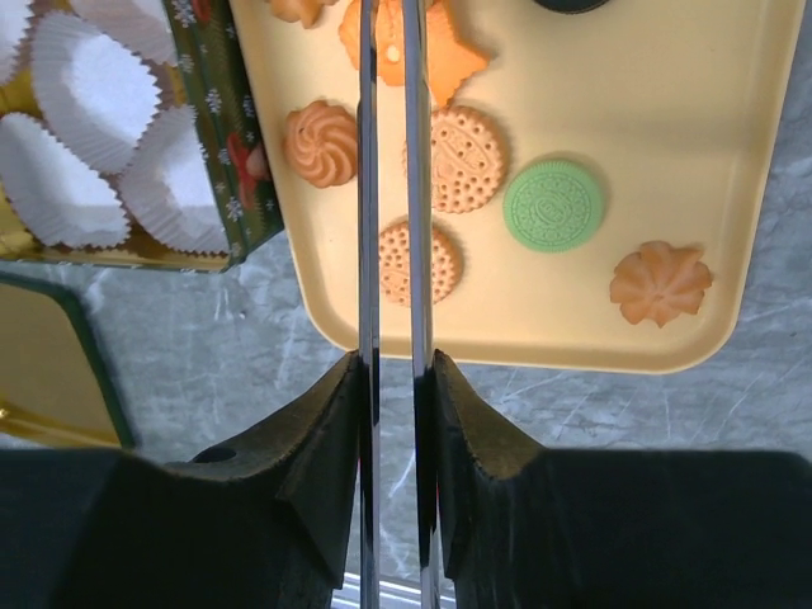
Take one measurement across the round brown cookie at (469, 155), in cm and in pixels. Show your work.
Actual span: about 4.5 cm
Edges: (469, 108), (469, 211)
Span in pixels = 211 - 108 = 103 px
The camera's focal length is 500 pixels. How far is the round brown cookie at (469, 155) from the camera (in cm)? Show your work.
Distance from the camera = focal length * actual span / span in pixels = 500 * 4.5 / 103 = 21.8 cm
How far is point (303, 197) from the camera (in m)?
0.267
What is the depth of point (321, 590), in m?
0.087
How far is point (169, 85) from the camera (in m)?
0.227
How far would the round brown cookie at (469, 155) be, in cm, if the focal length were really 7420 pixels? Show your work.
Distance from the camera = focal length * actual span / span in pixels = 7420 * 4.5 / 103 = 324.2 cm
